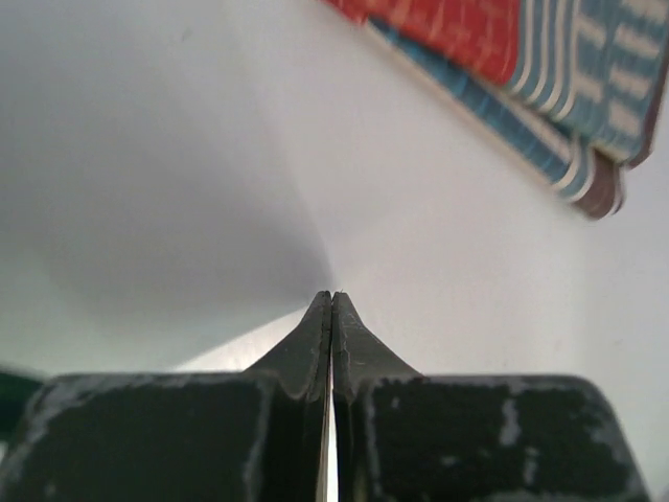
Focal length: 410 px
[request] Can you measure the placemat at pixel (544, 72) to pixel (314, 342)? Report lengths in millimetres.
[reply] Around 149mm, point to point.
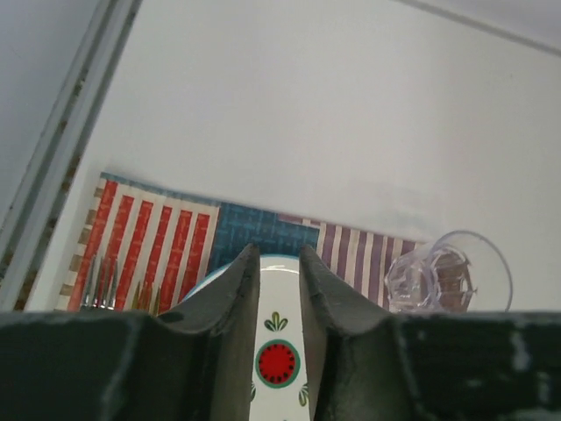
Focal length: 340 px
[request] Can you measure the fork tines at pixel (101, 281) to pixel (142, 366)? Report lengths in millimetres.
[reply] Around 310mm, point to point.
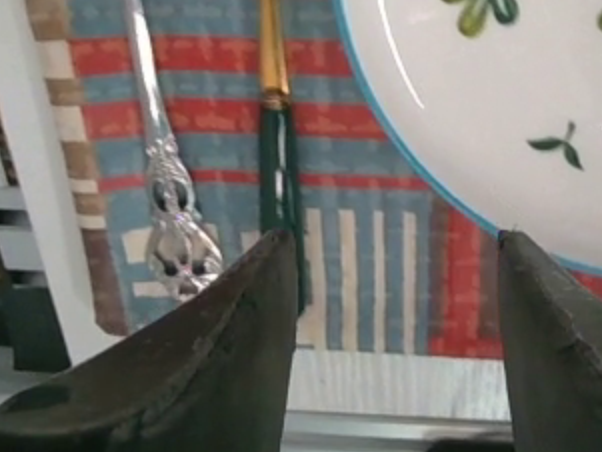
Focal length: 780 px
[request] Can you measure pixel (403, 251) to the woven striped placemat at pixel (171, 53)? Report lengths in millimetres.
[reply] Around 100mm, point to point.
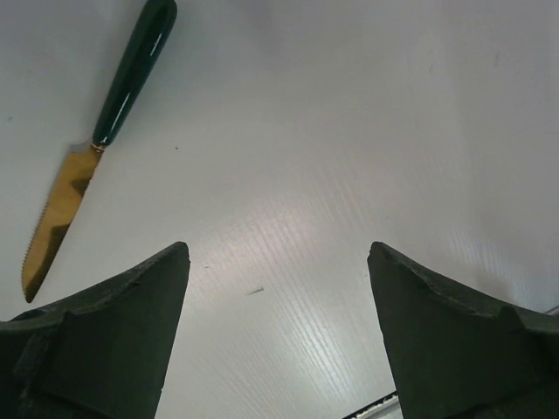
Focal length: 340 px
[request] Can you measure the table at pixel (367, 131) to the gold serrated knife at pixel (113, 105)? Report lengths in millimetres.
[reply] Around 147mm, point to point.
